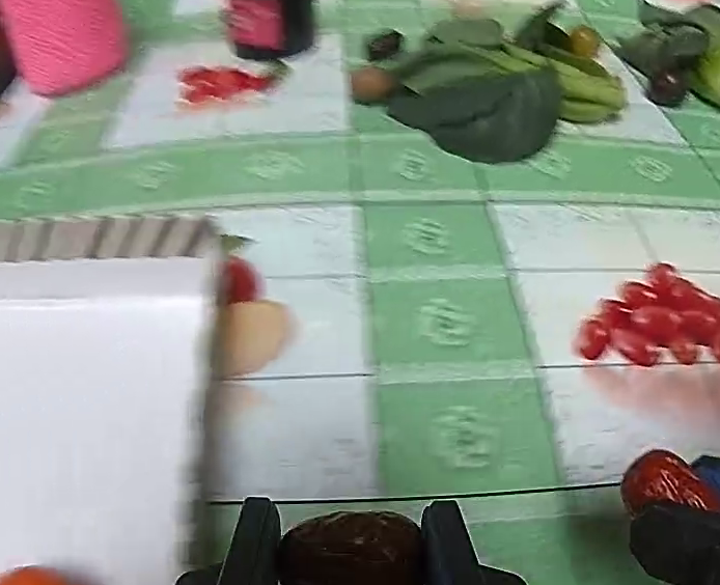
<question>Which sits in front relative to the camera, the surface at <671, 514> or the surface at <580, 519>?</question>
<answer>the surface at <671, 514></answer>
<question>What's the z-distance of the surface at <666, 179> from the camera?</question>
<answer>approximately 30.2 centimeters</answer>
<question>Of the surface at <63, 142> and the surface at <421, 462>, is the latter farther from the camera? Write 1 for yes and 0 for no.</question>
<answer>0</answer>
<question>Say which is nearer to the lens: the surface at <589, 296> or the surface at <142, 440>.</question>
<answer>the surface at <142, 440></answer>
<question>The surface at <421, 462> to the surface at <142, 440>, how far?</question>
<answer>approximately 8.9 centimeters</answer>
